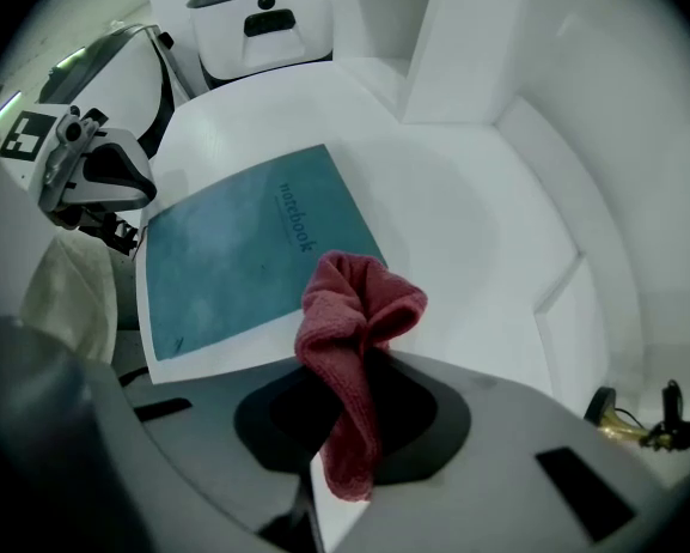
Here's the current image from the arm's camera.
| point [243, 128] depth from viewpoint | 0.180 m |
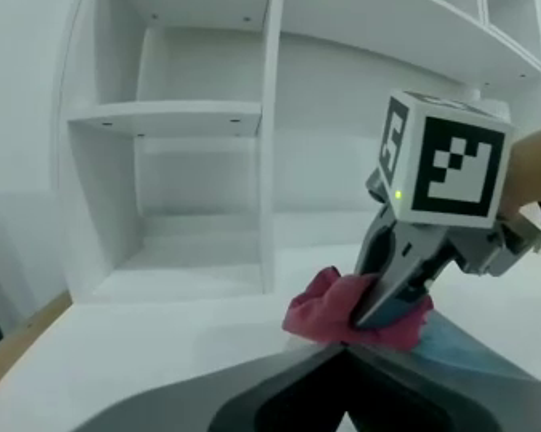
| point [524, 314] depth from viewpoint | 0.189 m |
